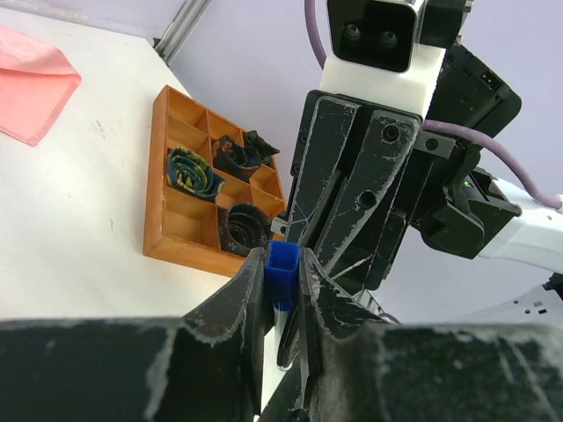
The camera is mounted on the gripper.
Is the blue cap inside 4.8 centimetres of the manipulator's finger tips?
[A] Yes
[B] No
[A]
